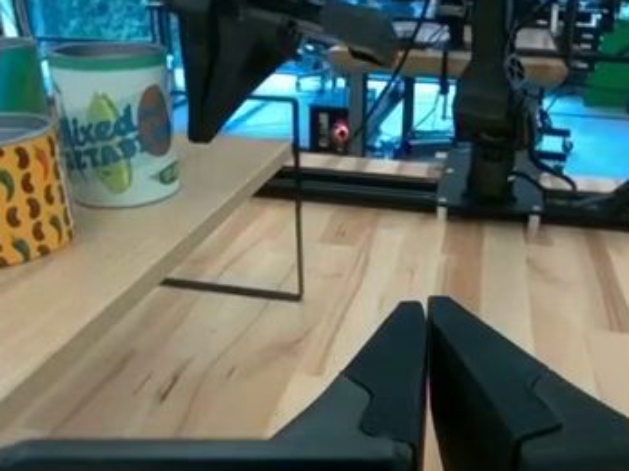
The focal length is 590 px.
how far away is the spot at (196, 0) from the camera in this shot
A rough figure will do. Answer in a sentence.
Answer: I'd estimate 1 foot.
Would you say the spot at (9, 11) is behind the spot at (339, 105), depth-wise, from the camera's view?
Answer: Yes.
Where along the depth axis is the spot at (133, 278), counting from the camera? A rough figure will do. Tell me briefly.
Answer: Roughly 1 foot.
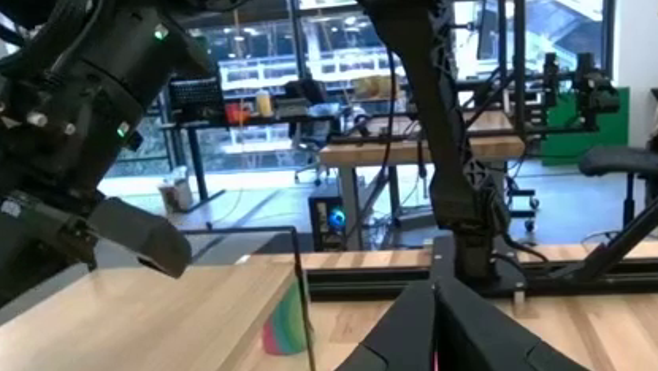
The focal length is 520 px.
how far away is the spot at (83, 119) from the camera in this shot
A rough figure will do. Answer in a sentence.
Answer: I'd estimate 1 foot.
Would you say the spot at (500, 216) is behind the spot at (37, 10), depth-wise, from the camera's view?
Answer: Yes.
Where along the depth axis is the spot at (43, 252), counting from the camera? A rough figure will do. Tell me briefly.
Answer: Roughly 1 foot.
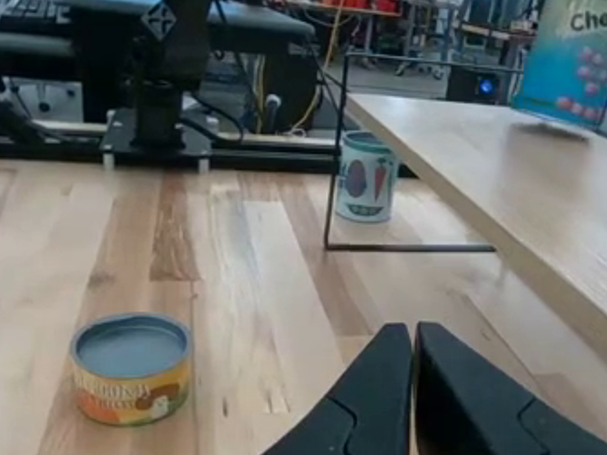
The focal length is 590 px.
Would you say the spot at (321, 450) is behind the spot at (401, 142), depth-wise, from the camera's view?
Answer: No.
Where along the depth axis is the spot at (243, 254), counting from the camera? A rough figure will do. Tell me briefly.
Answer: Roughly 2 feet.
